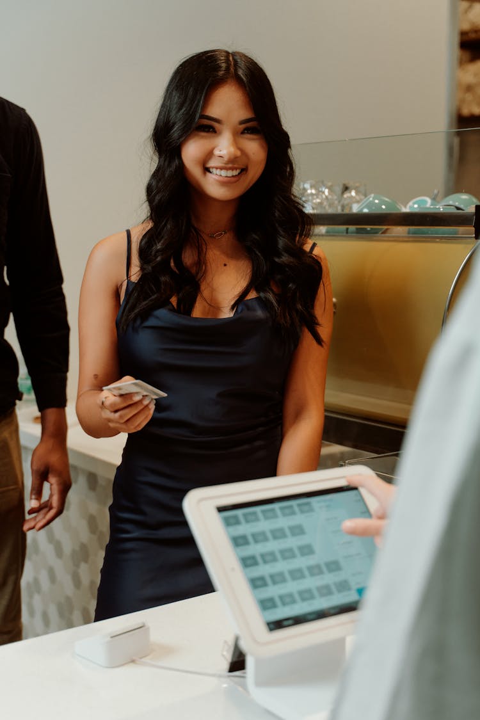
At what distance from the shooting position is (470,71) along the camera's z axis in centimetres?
365

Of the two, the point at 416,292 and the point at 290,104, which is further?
the point at 290,104

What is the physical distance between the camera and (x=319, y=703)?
81 cm

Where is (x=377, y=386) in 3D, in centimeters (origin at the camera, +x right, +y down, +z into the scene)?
(34, 7, 192)

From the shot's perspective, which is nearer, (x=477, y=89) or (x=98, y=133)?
(x=98, y=133)

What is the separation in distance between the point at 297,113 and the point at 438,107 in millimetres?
781

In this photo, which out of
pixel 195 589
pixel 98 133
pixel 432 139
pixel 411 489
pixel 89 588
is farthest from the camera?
pixel 98 133

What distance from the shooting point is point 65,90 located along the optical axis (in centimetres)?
277

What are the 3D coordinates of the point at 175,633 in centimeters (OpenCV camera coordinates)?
(-9, 37, 106)

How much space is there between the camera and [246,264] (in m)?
1.73

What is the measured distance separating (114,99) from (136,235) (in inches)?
53.7

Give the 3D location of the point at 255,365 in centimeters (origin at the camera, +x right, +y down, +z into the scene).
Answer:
(3, 1, 160)

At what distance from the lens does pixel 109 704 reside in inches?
34.8

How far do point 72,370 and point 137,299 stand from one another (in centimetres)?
144

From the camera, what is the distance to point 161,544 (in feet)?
5.21

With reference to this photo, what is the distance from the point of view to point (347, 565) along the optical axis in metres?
0.85

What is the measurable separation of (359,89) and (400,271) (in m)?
1.92

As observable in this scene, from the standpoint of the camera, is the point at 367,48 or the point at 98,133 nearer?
the point at 98,133

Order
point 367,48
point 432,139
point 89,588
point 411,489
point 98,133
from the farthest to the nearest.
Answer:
point 367,48 → point 98,133 → point 89,588 → point 432,139 → point 411,489

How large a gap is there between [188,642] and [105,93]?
2277 millimetres

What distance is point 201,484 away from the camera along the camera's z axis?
1.59 meters

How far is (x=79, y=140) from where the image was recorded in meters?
2.82

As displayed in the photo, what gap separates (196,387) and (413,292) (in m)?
0.58
